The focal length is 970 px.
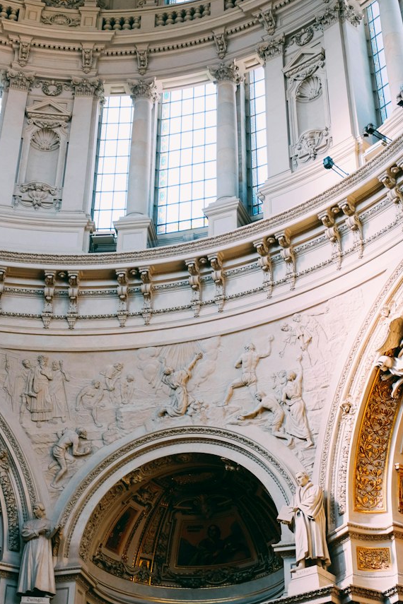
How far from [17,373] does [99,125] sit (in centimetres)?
821

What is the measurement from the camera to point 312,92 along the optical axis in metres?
24.3

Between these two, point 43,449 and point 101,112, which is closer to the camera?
point 43,449

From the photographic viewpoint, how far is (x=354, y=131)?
22249 mm

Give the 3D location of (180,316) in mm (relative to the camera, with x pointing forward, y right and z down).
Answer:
(22418, -481, 330)

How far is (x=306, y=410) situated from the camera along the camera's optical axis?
64.5 ft

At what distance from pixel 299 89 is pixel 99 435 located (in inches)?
398

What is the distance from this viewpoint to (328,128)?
75.6 feet

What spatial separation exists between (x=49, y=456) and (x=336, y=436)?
20.9ft

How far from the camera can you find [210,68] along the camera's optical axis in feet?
87.9

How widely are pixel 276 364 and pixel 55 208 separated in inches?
304

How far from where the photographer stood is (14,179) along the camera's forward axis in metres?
25.1

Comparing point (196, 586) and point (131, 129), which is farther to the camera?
point (131, 129)

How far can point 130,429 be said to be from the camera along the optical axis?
21.2 m

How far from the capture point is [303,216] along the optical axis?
21.0 metres

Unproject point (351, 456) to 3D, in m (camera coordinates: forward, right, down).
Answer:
(18.35, 2.87, 2.96)

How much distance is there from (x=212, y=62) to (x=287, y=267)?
8167mm

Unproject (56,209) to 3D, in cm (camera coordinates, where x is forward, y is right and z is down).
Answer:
(2475, -367, -234)

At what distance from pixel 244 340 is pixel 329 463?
389 cm

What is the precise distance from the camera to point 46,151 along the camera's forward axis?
2593cm

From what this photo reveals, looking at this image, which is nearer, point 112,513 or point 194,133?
point 112,513
